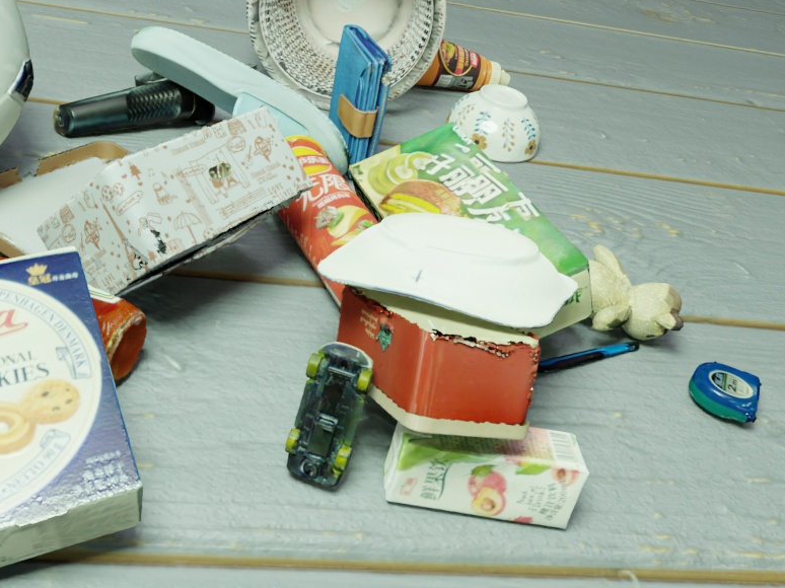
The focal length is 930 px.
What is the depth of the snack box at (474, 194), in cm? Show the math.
Edge pixels: (393, 146), (579, 321)
True size across the line of sight ≈ 22.2 cm
Size in pixels = √((579 - 393)² + (321 - 146)²) = 255 px
Depth = focal length × true size / size in pixels = 930 × 22.2 / 255 = 81.0 cm
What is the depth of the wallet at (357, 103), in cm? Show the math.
Edge pixels: (370, 36), (351, 164)
True size across the line of sight ≈ 13.4 cm
Size in pixels = √((370 - 351)² + (164 - 36)²) = 129 px
Depth = focal length × true size / size in pixels = 930 × 13.4 / 129 = 96.6 cm
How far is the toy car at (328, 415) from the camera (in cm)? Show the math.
Edge pixels: (347, 344), (309, 483)
True size across the line of sight ≈ 9.3 cm
Size in pixels = √((347 - 309)² + (483 - 344)²) = 144 px
Depth = focal length × true size / size in pixels = 930 × 9.3 / 144 = 60.1 cm
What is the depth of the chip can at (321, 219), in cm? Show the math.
Edge pixels: (289, 136), (337, 303)
True size across the line of sight ≈ 15.0 cm
Size in pixels = √((337 - 289)² + (303 - 136)²) = 174 px
Depth = focal length × true size / size in pixels = 930 × 15.0 / 174 = 80.2 cm
